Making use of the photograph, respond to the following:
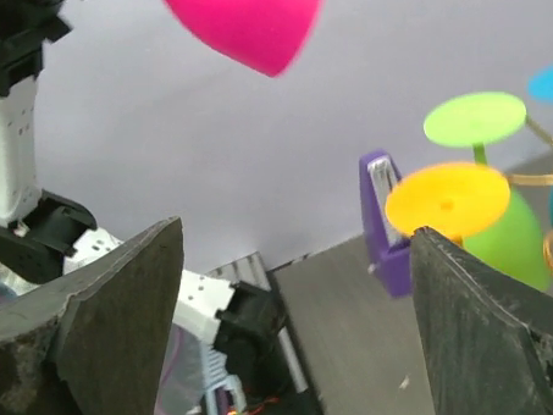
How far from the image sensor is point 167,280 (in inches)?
5.44

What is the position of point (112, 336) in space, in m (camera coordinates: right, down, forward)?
(-0.030, 0.023, 0.100)

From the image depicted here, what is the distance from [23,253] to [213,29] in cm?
39.6

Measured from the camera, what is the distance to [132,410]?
0.367 ft

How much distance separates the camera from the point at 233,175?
0.907 meters

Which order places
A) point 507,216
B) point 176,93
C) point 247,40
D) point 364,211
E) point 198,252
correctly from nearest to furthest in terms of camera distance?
point 507,216 < point 247,40 < point 364,211 < point 176,93 < point 198,252

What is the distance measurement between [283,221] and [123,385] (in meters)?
0.863

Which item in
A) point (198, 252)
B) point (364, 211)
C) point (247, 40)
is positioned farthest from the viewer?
point (198, 252)

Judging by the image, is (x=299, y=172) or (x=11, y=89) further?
(x=299, y=172)

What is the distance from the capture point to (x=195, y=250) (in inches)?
37.75

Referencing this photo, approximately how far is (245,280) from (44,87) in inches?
17.40

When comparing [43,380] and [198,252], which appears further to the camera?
[198,252]

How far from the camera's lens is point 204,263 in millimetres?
972

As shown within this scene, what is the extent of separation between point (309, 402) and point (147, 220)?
1.396 ft

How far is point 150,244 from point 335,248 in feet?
2.620

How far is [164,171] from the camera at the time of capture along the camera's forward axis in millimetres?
880

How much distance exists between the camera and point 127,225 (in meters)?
0.909

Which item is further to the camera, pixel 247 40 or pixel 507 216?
pixel 247 40

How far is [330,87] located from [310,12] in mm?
550

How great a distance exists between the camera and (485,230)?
0.288 m

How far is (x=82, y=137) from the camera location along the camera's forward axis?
0.828 m

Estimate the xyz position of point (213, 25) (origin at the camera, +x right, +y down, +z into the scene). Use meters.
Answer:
(-0.040, -0.116, 0.331)

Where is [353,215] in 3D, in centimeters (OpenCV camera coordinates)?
(14.6, 1.4, 99.4)
